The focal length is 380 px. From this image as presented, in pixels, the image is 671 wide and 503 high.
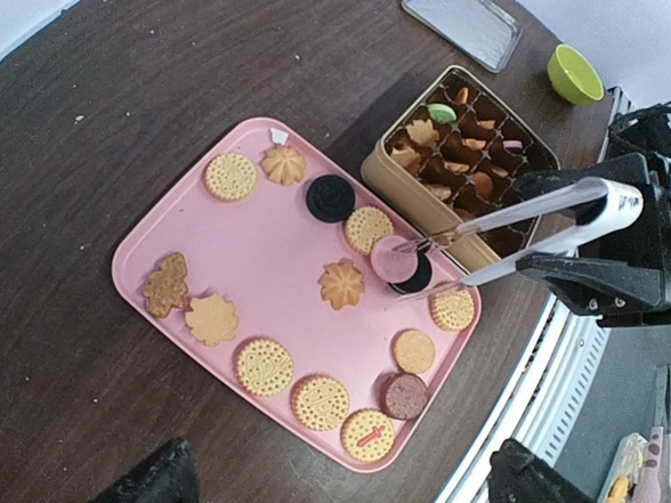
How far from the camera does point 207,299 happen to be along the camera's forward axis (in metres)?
0.301

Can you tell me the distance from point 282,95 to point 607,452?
61.6 centimetres

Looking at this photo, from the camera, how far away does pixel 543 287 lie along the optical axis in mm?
419

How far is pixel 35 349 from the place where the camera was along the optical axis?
0.261 metres

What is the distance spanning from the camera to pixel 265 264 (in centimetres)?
33.5

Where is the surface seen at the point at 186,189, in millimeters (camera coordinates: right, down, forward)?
(-136, -57, 331)

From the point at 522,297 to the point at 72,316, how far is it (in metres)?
0.463

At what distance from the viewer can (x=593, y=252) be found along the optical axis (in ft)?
0.657

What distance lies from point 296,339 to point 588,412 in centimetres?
38.7

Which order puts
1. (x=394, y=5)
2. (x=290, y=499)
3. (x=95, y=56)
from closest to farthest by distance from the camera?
1. (x=290, y=499)
2. (x=95, y=56)
3. (x=394, y=5)

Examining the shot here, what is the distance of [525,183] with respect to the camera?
18.0 centimetres

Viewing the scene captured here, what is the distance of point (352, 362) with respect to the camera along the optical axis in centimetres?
33.2

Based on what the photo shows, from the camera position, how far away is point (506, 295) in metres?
0.400

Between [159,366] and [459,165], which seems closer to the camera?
[159,366]

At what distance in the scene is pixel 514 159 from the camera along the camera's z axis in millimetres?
397

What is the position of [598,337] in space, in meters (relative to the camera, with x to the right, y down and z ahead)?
(0.352, 0.112, 0.423)

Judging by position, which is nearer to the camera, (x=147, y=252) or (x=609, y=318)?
(x=609, y=318)

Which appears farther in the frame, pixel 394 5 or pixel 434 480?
pixel 394 5

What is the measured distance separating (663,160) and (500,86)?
1.262 ft

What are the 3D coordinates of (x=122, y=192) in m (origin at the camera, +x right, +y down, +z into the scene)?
(-0.198, -0.057, 0.319)

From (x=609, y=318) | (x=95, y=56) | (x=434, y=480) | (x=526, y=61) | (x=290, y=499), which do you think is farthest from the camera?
(x=526, y=61)

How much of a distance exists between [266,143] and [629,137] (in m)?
0.601

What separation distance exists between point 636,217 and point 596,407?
1.230ft
